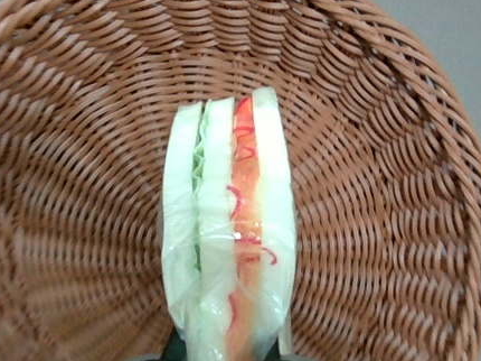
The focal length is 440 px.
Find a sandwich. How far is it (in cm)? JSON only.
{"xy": [228, 248], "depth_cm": 14.3}
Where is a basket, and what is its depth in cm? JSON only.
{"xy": [46, 224], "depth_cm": 24.3}
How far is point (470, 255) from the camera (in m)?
0.206
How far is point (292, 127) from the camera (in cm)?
24.0
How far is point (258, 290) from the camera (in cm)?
14.0
